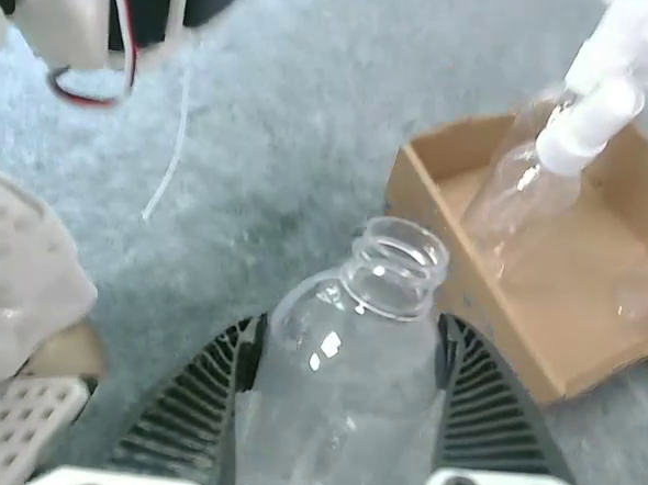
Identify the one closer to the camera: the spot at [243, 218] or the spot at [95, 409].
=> spot at [95, 409]
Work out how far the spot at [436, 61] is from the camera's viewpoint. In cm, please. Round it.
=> 42
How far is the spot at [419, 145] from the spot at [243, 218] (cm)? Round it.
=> 12
